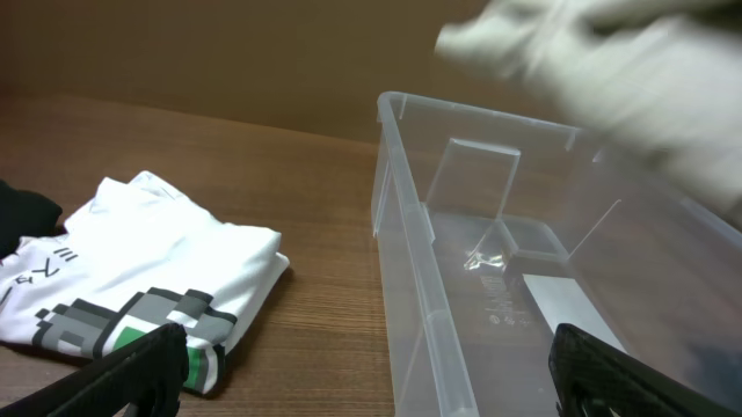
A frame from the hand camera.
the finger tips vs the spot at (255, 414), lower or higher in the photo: higher
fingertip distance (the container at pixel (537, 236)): 43.0 centimeters
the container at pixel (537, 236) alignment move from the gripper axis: right by 20.6 centimeters, down by 16.7 centimeters
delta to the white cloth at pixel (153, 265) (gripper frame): left by 15.6 centimeters, down by 8.1 centimeters, forward by 15.1 centimeters
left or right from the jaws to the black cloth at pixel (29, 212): left
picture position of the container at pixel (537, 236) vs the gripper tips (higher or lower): higher
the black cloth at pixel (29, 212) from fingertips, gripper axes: left by 27.0 centimeters, down by 5.9 centimeters, forward by 19.1 centimeters
